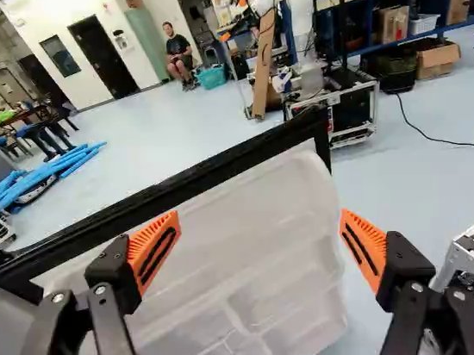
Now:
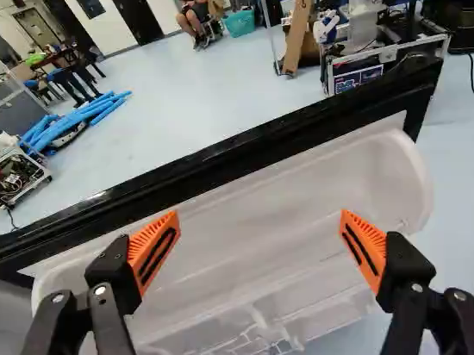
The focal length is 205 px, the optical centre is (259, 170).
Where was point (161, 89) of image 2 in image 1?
[137, 138]
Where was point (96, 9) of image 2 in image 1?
[72, 68]
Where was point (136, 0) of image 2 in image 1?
[112, 60]
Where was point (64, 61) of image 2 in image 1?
[35, 117]
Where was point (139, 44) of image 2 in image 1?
[114, 98]
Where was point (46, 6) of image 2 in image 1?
[19, 66]
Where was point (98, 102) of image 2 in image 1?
[71, 154]
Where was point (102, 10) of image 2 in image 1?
[78, 69]
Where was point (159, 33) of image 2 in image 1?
[134, 88]
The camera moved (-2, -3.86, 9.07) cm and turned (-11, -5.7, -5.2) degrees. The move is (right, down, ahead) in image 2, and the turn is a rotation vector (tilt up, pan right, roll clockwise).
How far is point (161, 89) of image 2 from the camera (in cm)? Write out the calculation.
In image 1: (137, 138)
Lens distortion: small
Corrected for the turn = (137, 138) rotated by (11, 5.7, 5.2) degrees = (163, 88)
Disparity in x = 163 - 161 = 2 px, too small to triangulate
Depth by eye ≈ 302.8 cm
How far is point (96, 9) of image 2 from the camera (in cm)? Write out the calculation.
In image 1: (72, 68)
Lens distortion: too large to triangulate
Depth by eye ≈ 528.0 cm
